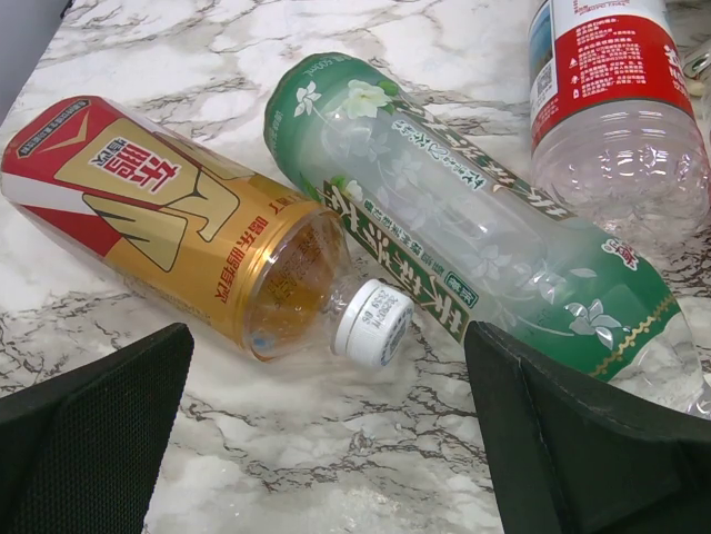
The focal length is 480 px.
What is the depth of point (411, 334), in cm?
20.8
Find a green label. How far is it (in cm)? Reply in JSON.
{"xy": [396, 258], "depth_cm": 18.2}
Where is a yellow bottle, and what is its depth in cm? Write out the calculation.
Position in the image: (197, 227)
Opposite edges: (170, 300), (248, 170)
Size in pixels = sqrt((248 - 170)**2 + (300 - 170)**2) = 152 px
Real size ~ 5.7 cm
Distance = focal length * real size / size in pixels = 480 * 5.7 / 152 = 18.0 cm
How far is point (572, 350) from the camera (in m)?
0.139
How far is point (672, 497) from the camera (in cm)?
5.8
